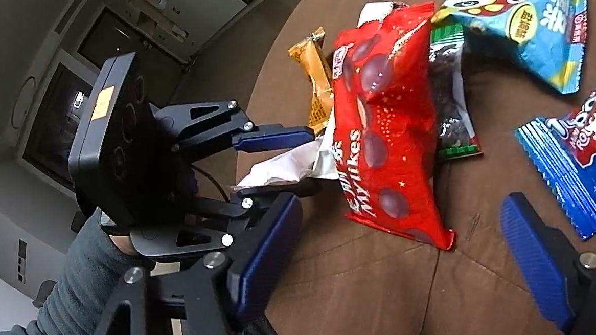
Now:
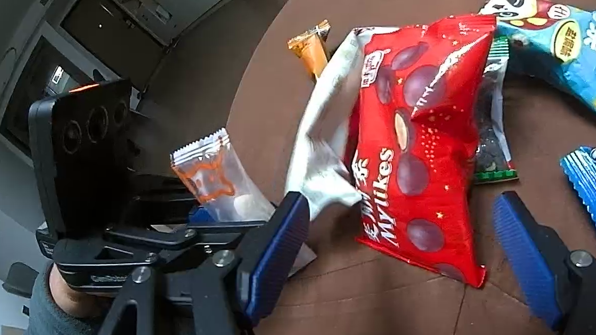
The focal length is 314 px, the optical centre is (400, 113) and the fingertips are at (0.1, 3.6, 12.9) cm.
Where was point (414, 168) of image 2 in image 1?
[375, 144]
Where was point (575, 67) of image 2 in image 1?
[531, 47]
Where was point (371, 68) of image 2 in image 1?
[338, 61]
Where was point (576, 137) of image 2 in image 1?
[537, 111]
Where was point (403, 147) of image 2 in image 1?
[365, 127]
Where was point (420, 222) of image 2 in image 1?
[387, 192]
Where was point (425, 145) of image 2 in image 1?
[381, 123]
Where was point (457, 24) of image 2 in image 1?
[404, 14]
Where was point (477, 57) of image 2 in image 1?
[420, 42]
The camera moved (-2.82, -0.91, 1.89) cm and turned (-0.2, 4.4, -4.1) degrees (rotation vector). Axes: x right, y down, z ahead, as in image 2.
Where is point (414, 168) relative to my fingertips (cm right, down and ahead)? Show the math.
Match in image 1: (375, 144)
Lens distortion: small
Corrected for the turn = (375, 144) rotated by (0.2, -4.4, 4.1) degrees = (348, 140)
Parallax in x = 348 - 414 = -66 px
Pixels from centre = 348 - 400 = -52 px
Depth = (focal length × move right - pixels from centre × move ahead) / parallax = (314 × (-2.82) - (-52) × 1.89) / (-66) = (-885.48 - (-98.28)) / (-66) = -787.2 / (-66) = 11.9 cm
Right of the camera = (x - centre x) × depth / focal length = (414 - 400) × 11.9 / 314 = 0.5 cm
Down from the camera = (y - centre y) × depth / focal length = (168 - 113) × 11.9 / 314 = 2.1 cm
From the fingertips = (right, down, depth) - fingertips = (0.5, 2.1, 11.9) - (0.1, 3.6, 12.9) = (0.4, -1.5, -1.0) cm
Between the fingers? maybe
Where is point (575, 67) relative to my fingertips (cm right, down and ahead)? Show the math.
Match in image 1: (531, 47)
Lens distortion: too large to triangulate
Estimated depth ≈ 13.3 cm
Right of the camera ≈ 8.4 cm
Down from the camera ≈ -2.2 cm
From the fingertips = (right, down, depth) - fingertips = (8.4, -2.2, 13.3) - (0.1, 3.6, 12.9) = (8.3, -5.8, 0.4) cm
Between the fingers? no
